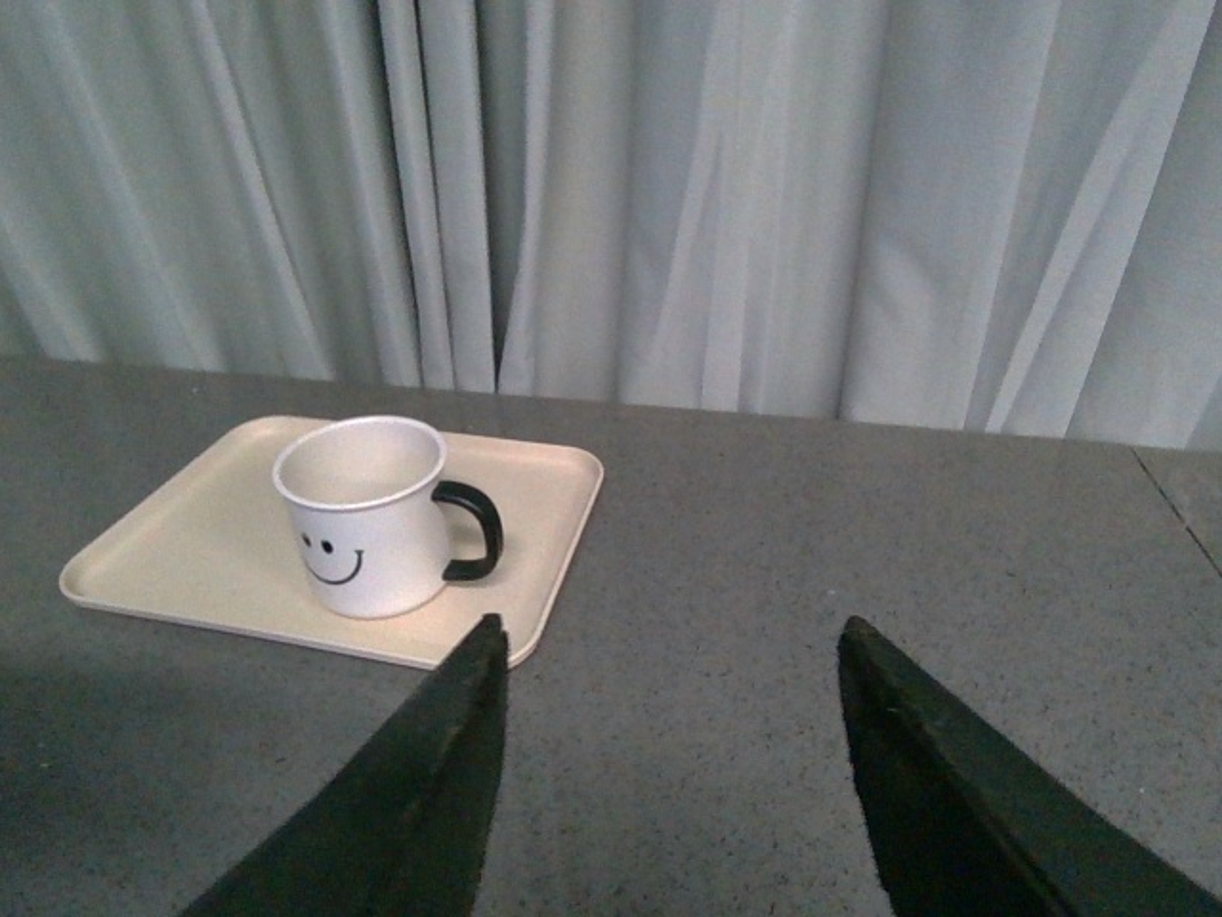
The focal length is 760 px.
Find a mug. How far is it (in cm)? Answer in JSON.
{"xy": [363, 568], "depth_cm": 40.9}
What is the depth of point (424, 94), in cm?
56.4
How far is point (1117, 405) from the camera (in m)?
0.581
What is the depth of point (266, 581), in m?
0.469
